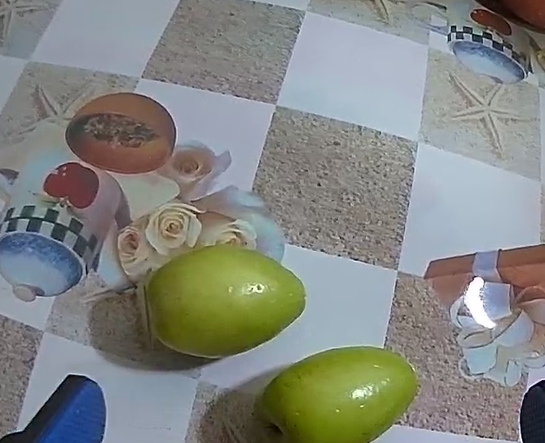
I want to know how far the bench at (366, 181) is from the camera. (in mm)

214 millimeters

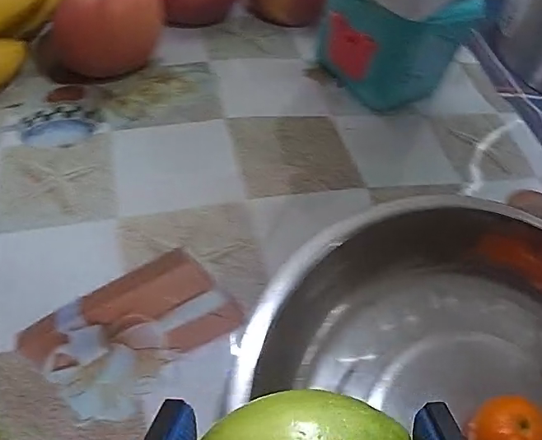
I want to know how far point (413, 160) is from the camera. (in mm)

301 millimeters

